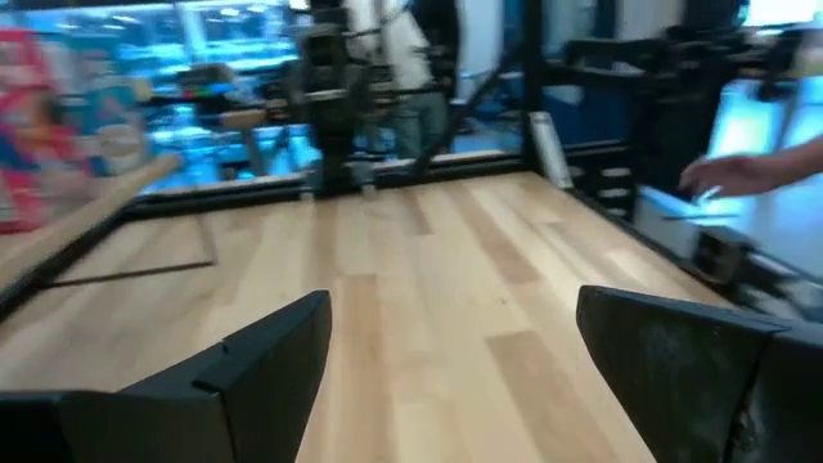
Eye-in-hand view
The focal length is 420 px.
How much reach is still needed along the approach axis to get level with the box at 112,134? -> 309 mm
Do we move right or left to line up with the box at 112,134? -> left
Given the wrist camera frame, should the end effector be moved up or down to point directly at the box at 112,134? -> up
